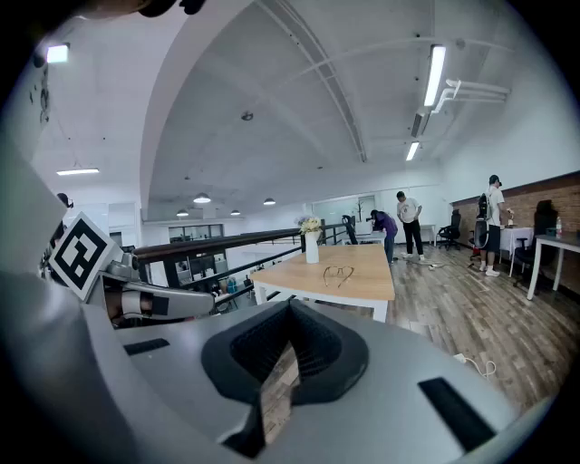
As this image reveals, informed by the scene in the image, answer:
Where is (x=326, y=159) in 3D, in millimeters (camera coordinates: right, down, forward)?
(1244, -2610, 4522)

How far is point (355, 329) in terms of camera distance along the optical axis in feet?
0.195

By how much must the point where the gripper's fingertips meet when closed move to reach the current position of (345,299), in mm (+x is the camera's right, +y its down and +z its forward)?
(227, 226, 402)

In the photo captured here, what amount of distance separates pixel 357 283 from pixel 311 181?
5396 millimetres

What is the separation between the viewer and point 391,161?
163.23 inches

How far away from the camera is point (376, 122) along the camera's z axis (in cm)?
255.7

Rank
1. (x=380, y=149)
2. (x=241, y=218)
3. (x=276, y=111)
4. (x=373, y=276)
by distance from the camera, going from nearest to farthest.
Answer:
(x=373, y=276) → (x=276, y=111) → (x=380, y=149) → (x=241, y=218)

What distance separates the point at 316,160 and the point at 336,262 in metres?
4.561

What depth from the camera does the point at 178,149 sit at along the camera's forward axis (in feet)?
7.801

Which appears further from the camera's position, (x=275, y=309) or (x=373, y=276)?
(x=373, y=276)

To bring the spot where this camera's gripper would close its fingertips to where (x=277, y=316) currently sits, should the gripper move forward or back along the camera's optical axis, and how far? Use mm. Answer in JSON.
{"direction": "back", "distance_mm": 18}

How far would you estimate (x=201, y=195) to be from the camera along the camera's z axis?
3.436m

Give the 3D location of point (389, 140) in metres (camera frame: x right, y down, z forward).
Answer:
(2.980, -2.806, 3.206)

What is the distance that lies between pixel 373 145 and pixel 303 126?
2474 mm

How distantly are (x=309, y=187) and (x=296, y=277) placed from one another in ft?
17.245

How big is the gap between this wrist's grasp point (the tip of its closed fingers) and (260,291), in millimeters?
792

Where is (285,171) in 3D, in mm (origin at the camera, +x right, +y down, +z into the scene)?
(-244, -2309, 4957)

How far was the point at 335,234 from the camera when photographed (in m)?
2.773

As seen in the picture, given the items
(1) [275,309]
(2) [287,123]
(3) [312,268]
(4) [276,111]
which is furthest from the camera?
(2) [287,123]

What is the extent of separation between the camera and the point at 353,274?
67.0 centimetres

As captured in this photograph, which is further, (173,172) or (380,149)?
(380,149)

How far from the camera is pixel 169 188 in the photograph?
363.9 centimetres

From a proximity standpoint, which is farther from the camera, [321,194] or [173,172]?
[321,194]

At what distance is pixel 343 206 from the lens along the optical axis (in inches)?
208.05

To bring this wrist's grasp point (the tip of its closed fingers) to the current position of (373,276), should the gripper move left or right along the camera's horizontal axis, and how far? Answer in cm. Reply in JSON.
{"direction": "right", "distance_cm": 40.5}

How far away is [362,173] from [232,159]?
4.648 meters

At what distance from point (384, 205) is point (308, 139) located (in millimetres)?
3602
